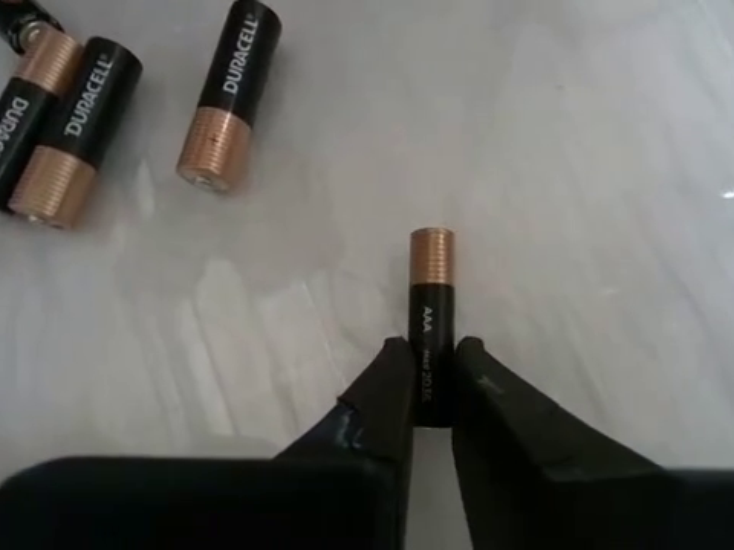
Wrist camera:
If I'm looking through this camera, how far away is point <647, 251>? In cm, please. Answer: Roughly 11.5 centimetres from the viewpoint.
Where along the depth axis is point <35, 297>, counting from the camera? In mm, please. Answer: 120 millimetres.
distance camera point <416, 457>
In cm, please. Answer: Approximately 10.6 centimetres.
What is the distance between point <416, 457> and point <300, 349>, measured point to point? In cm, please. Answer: They're about 3.5 centimetres apart.
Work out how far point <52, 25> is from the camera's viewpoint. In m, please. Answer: Somewhere near 0.132 metres.
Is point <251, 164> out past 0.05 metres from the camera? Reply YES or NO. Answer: YES
